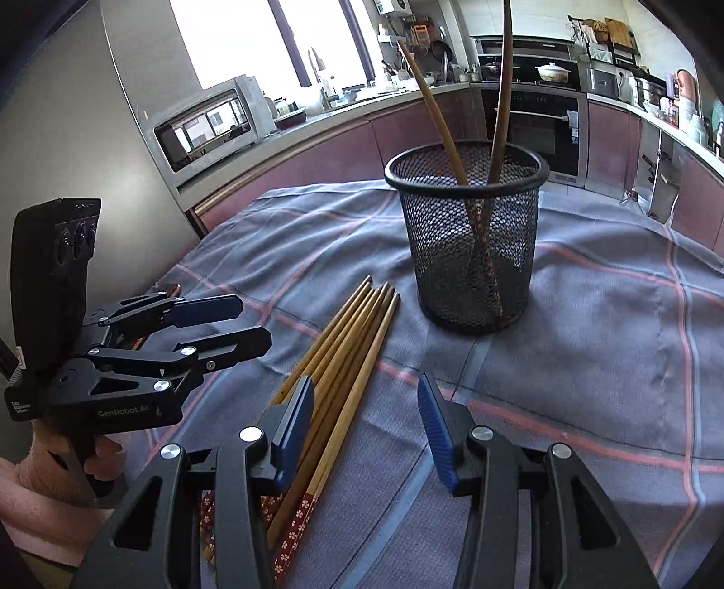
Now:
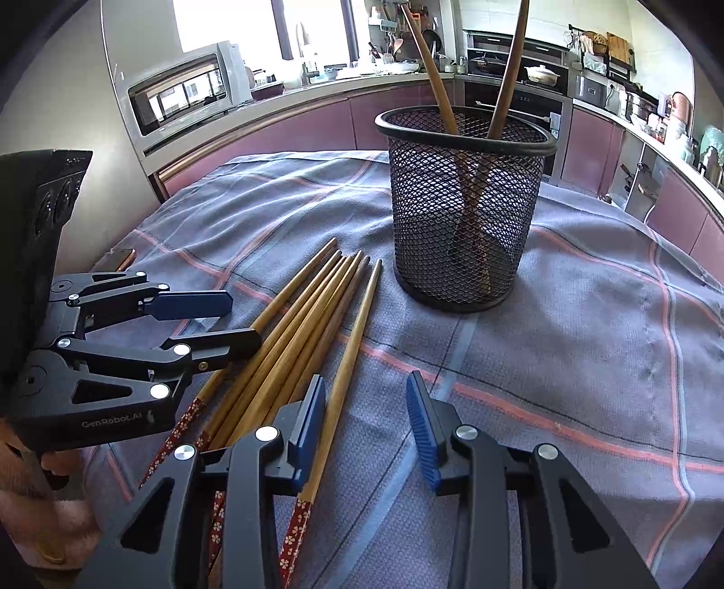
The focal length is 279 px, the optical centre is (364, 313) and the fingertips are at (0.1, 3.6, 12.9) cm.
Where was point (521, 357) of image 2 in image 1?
[531, 372]
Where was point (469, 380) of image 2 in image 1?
[482, 396]
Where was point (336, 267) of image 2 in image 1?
[367, 299]
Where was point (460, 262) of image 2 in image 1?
[473, 288]
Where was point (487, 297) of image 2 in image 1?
[499, 319]
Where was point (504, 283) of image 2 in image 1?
[515, 305]
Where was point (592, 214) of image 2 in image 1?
[605, 221]
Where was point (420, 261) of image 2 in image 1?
[438, 289]
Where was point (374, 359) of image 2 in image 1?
[399, 380]
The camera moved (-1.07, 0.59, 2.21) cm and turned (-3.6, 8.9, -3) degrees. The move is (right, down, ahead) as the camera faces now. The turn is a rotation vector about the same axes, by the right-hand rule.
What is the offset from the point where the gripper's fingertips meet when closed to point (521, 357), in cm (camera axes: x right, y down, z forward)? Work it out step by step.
In image 1: (531, 372)
Lens distortion: too large to triangulate
Estimated depth ≈ 12.5 cm
Right of the camera ≈ 8.0 cm
Down from the camera ≈ 2.2 cm
From the fingertips = (right, down, depth) − fingertips = (8.0, 2.2, 12.5) − (0.1, 3.6, 12.9) = (7.9, -1.4, -0.4) cm
Would the fingertips close on that exact spot? no
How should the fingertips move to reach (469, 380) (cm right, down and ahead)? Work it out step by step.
In image 1: (482, 396)
Lens distortion: too large to triangulate
Estimated depth ≈ 12.2 cm
Right of the camera ≈ 4.9 cm
Down from the camera ≈ 3.1 cm
From the fingertips = (right, down, depth) − fingertips = (4.9, 3.1, 12.2) − (0.1, 3.6, 12.9) = (4.8, -0.5, -0.7) cm
Would the fingertips close on that exact spot? maybe
